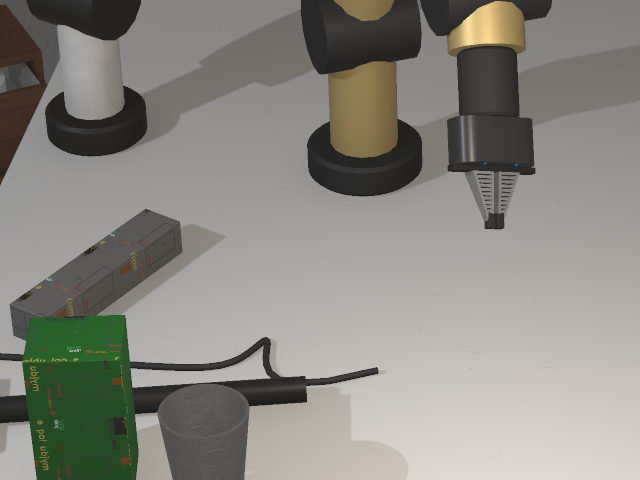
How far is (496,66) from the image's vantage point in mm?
2273

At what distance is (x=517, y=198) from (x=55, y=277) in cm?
50.7

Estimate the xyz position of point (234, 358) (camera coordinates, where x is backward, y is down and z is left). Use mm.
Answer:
(-2381, 114, 82)

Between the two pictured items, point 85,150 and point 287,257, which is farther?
point 85,150

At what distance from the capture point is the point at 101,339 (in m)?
2.155

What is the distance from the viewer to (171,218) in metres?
2.538

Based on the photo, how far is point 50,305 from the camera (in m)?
2.412

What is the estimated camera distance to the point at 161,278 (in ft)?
8.255

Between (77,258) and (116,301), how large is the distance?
0.191 feet

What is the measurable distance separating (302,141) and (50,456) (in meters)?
0.666

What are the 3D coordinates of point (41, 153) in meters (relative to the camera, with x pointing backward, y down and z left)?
(-2.737, -0.096, 0.308)

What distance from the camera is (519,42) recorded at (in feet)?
7.489

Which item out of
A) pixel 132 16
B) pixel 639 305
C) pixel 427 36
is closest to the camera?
pixel 639 305

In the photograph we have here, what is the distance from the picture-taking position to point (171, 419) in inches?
85.49

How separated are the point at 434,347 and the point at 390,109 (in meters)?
0.332

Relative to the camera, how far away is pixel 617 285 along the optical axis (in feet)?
8.119

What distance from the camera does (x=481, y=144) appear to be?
7.424 ft

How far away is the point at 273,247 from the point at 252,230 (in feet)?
0.134

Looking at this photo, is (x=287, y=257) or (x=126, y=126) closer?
(x=287, y=257)

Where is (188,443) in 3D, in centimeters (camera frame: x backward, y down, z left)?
(-211.8, 17.4, 11.3)

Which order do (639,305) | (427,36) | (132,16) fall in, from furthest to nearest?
(427,36) → (132,16) → (639,305)

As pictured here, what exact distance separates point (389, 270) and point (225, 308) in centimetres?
17.5
